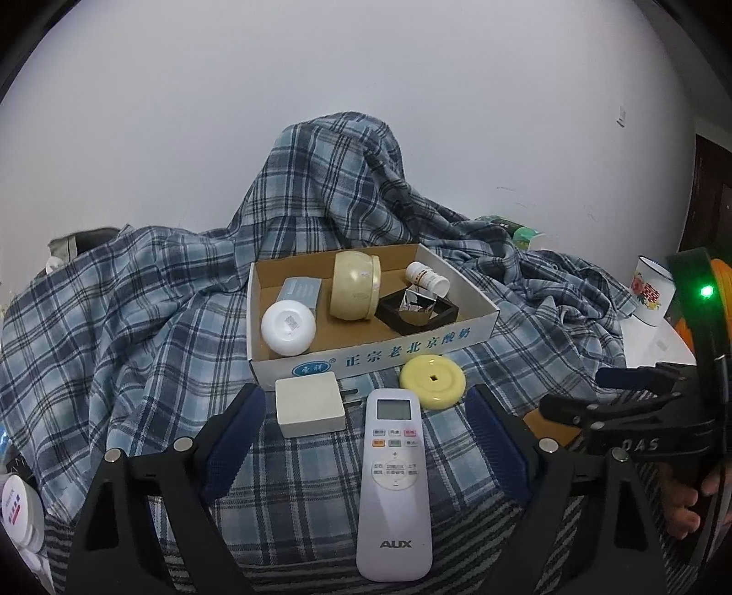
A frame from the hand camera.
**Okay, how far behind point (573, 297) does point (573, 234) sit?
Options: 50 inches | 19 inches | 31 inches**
19 inches

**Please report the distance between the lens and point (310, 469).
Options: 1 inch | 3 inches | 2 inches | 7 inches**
7 inches

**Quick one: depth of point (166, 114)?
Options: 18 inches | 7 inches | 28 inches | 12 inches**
12 inches

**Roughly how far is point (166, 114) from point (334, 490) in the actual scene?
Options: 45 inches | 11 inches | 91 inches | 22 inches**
22 inches

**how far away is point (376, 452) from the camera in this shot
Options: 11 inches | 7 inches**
7 inches

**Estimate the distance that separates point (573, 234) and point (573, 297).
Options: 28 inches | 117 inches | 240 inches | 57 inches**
28 inches

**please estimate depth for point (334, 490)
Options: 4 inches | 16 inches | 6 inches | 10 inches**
6 inches

